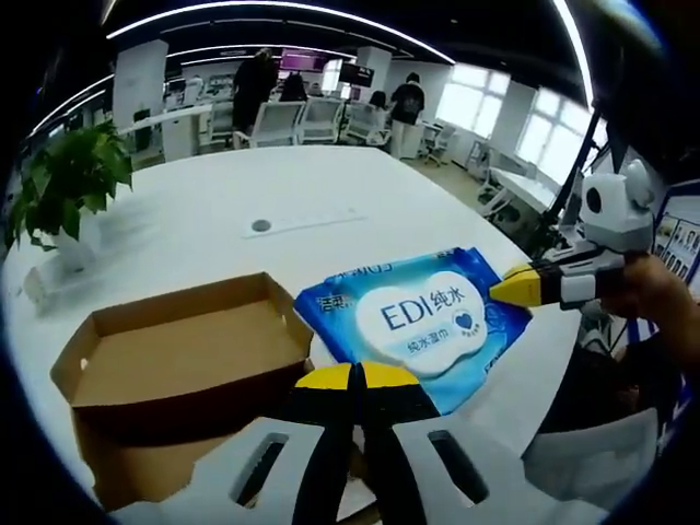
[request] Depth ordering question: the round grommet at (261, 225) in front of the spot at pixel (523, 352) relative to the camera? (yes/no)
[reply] no
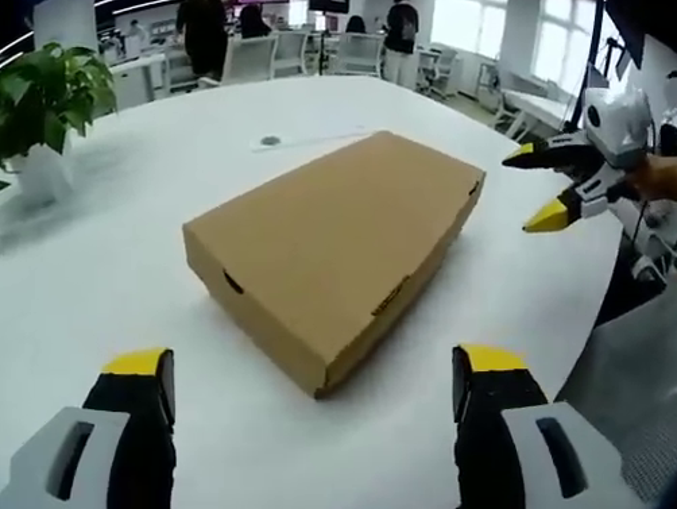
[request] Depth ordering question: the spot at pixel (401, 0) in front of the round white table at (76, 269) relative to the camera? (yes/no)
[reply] no
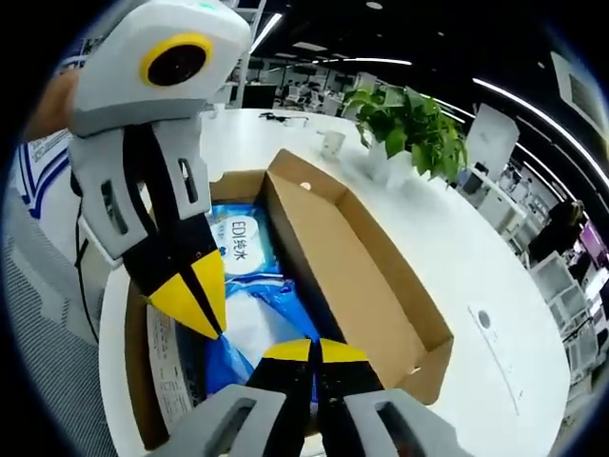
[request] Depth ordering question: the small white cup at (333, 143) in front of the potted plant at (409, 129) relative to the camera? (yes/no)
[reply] no
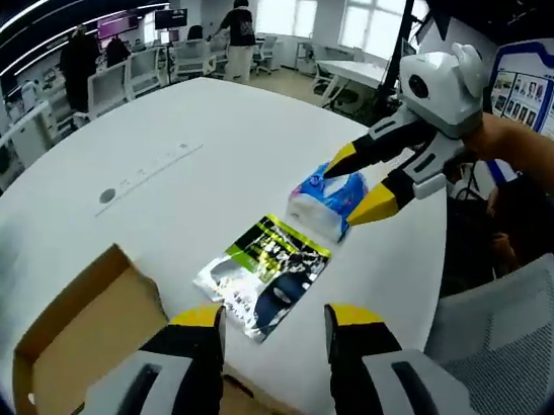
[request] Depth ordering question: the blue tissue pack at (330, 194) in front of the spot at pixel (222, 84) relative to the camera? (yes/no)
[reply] yes
